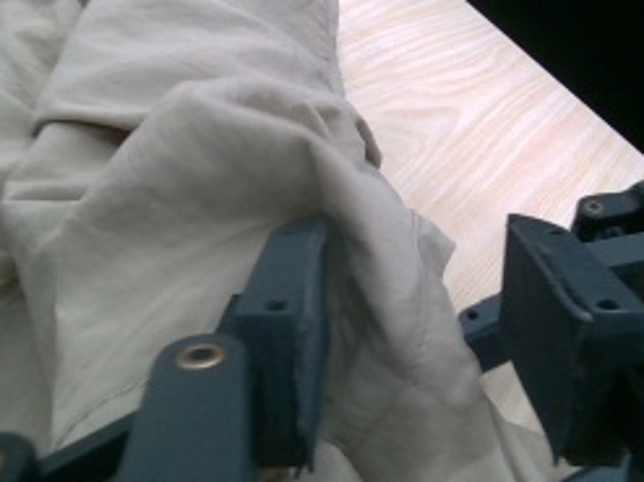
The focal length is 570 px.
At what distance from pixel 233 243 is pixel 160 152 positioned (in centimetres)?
2.4

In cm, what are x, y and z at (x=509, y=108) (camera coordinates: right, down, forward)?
(14.3, -10.1, 41.6)

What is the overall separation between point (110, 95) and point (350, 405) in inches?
4.31

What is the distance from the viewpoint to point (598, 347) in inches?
2.78

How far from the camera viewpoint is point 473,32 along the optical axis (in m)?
0.484

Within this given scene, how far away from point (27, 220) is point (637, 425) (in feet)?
0.383

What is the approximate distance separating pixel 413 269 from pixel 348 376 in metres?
0.032

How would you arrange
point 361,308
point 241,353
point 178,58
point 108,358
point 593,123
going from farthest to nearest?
point 593,123 > point 178,58 > point 361,308 > point 108,358 > point 241,353

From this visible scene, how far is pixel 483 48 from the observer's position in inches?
18.53

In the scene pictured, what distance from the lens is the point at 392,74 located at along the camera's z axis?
362 millimetres

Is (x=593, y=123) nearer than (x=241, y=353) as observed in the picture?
No

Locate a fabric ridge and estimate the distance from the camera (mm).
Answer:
(381, 293), 119 mm

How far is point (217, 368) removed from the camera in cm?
6.8

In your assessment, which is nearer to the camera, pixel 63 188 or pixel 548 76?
pixel 63 188

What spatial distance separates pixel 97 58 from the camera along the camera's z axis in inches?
6.85

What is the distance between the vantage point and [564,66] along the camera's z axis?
1.764 feet

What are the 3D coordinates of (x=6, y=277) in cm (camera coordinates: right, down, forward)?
(-7.7, 0.9, 14.3)

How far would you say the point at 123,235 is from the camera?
11.2cm
